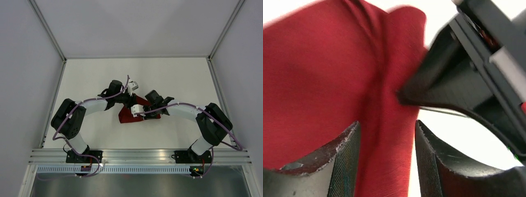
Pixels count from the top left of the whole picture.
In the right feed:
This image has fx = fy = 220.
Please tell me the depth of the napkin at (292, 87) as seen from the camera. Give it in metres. 0.172 m
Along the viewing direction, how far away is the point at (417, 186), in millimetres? 221 mm
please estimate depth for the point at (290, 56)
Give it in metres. 0.174 m
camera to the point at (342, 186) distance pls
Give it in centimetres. 8.8 cm
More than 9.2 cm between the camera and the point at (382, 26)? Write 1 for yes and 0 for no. 1
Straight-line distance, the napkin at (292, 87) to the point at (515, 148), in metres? 0.160 m
